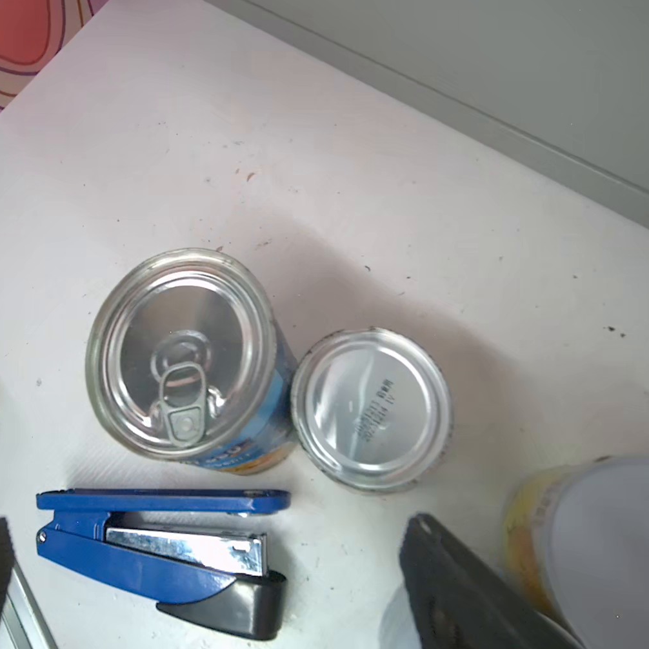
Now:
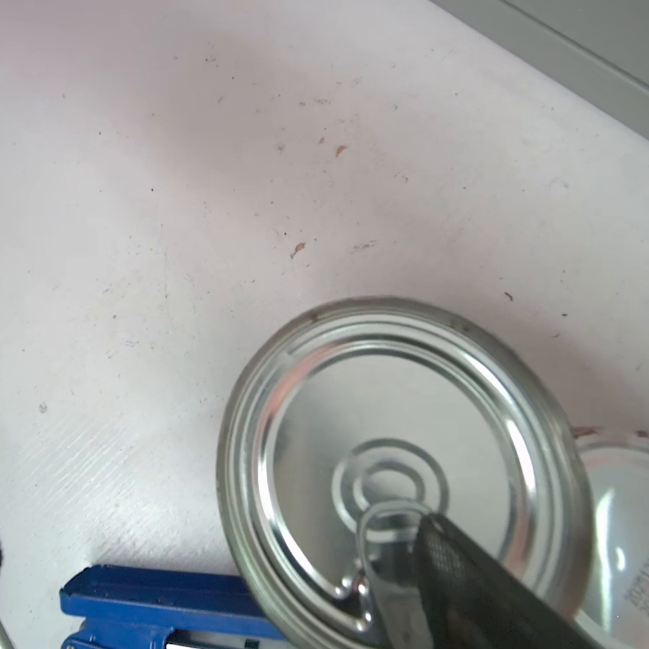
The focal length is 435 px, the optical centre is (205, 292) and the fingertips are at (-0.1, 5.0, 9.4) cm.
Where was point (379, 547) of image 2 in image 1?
[171, 389]
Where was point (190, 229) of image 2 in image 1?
[143, 246]
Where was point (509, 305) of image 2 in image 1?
[368, 274]
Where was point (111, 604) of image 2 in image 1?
[69, 497]
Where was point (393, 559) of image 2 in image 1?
[177, 394]
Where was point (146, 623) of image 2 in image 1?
[92, 510]
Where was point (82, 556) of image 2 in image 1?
[61, 483]
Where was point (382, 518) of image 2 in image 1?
[175, 374]
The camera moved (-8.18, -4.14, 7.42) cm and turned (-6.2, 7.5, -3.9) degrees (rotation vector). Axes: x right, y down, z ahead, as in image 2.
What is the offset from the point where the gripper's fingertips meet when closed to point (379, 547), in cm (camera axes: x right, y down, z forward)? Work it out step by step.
Same point in image 1: (171, 389)
Lens distortion: small
Corrected for the turn = (171, 389) rotated by (6.2, -7.5, 3.9) degrees = (109, 337)
Parallax in x = 109 - 379 = -270 px
Pixels from centre = 109 - 205 = -96 px
Depth = (focal length * move right - pixels from centre * move ahead) / parallax = (435 * (-8.18) - (-96) * 7.42) / (-270) = (-3558.3 - (-712.32)) / (-270) = -2845.98 / (-270) = 10.5 cm
Right of the camera ~ 4.3 cm
Down from the camera ~ 5.7 cm
From the fingertips = (right, down, depth) - fingertips = (4.3, 5.7, 10.5) - (-0.1, 5.0, 9.4) = (4.4, 0.7, 1.1) cm
If I closed now, would that point be between the fingertips? maybe
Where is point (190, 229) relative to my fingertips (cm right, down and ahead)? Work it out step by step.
Same point in image 1: (143, 246)
Lens distortion: small
Corrected for the turn = (143, 246) rotated by (6.2, -7.5, 3.9) degrees = (87, 189)
Parallax in x = 87 - 190 = -103 px
Pixels from centre = 87 - 205 = -118 px
Depth = (focal length * move right - pixels from centre * move ahead) / parallax = (435 * (-8.18) - (-118) * 7.42) / (-103) = (-3558.3 - (-875.56)) / (-103) = -2682.74 / (-103) = 26.0 cm
Right of the camera ~ -0.9 cm
Down from the camera ~ -3.5 cm
From the fingertips = (right, down, depth) - fingertips = (-0.9, -3.5, 26.0) - (-0.1, 5.0, 9.4) = (-0.8, -8.5, 16.6) cm
If I closed now, would that point be between the fingertips? no
